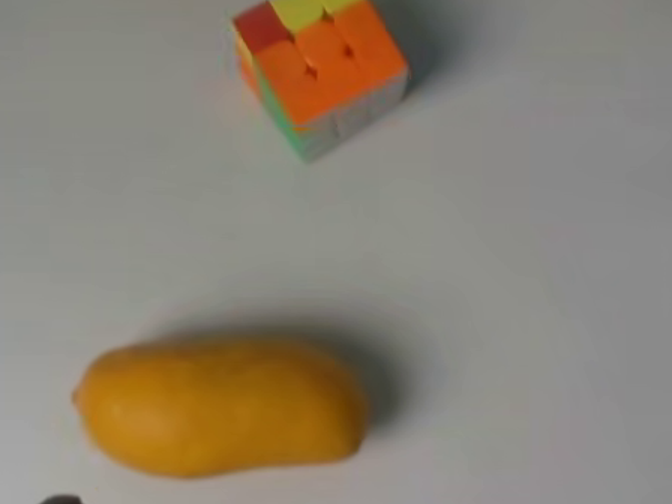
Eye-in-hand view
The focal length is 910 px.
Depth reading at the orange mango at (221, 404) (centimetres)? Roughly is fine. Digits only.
36
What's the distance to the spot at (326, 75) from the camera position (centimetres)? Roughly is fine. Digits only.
39
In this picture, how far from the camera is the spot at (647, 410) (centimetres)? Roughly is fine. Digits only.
42
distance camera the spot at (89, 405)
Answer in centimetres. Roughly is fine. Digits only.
38
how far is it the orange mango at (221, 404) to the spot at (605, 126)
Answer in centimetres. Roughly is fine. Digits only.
23
